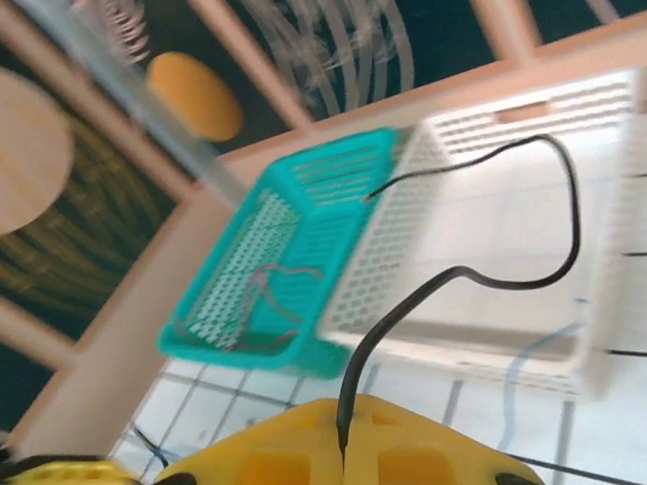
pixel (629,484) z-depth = 321 mm
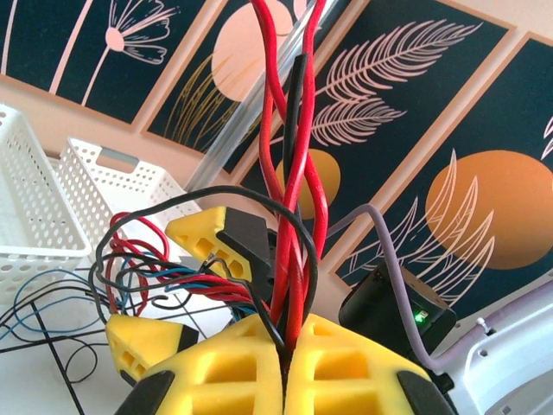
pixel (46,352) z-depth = 326 mm
